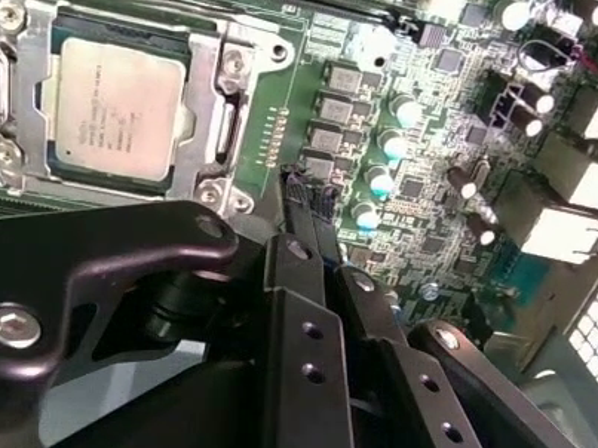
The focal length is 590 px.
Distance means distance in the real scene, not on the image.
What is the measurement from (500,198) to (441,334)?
0.108m

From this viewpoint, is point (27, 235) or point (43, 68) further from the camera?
point (43, 68)

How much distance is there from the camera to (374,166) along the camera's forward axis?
209 millimetres

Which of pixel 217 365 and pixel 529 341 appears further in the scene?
pixel 529 341

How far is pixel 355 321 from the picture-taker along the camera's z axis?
114 millimetres

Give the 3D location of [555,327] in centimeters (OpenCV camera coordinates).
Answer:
(9.0, 3.7, 21.4)

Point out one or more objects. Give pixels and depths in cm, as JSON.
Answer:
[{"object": "silver cpu cover", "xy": [205, 94], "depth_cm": 18.4}]

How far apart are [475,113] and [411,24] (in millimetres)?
45

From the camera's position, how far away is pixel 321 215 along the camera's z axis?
6.01 inches

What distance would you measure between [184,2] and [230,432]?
13.9 centimetres

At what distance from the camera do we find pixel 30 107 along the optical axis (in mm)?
182

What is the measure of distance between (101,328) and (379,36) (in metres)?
0.132

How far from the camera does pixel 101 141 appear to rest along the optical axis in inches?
7.43

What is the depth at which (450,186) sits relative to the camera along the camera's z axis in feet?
0.713

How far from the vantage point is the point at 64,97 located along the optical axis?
180mm

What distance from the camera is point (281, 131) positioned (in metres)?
0.200

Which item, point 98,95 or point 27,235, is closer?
point 27,235

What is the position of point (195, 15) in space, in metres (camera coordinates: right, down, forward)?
(-0.032, -0.063, 0.177)
